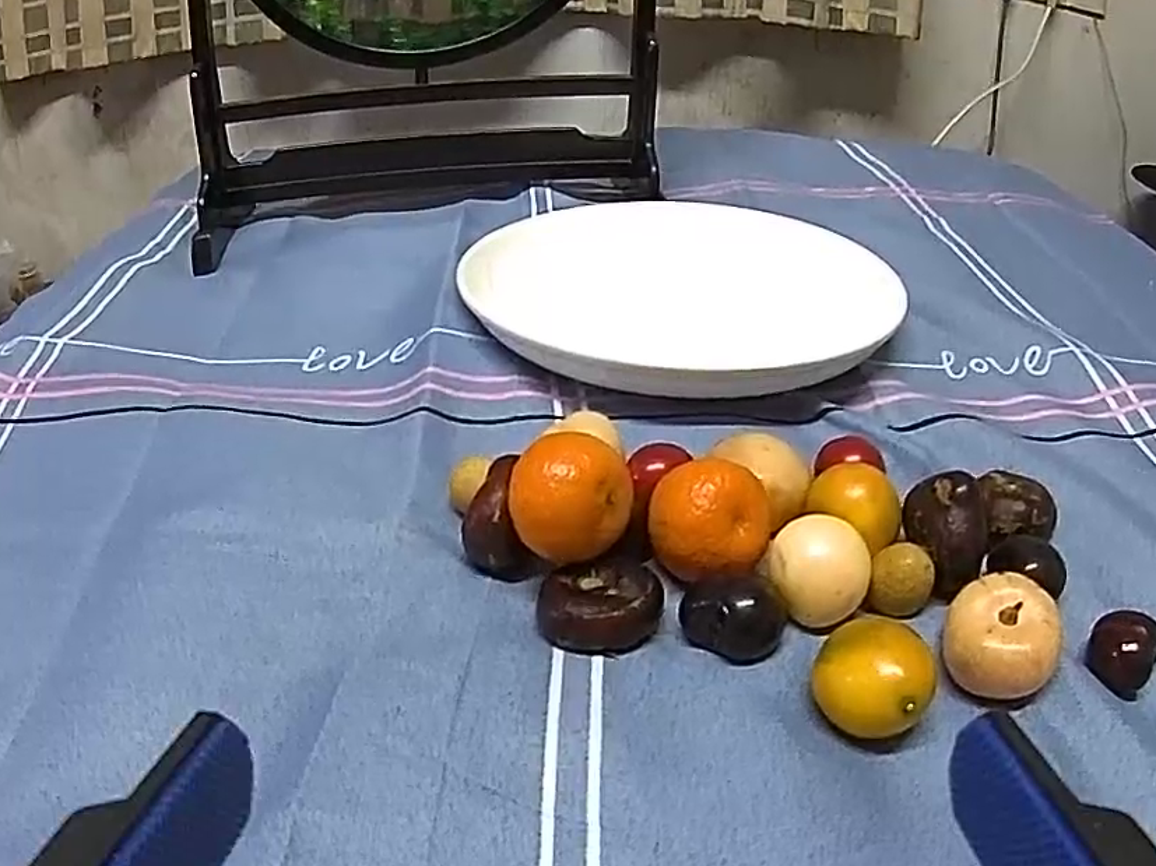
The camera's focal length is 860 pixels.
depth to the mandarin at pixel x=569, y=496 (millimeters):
283
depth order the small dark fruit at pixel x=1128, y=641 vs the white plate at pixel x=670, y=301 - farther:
white plate
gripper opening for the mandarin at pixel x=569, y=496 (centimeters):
4
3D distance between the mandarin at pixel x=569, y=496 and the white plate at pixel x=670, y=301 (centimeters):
26
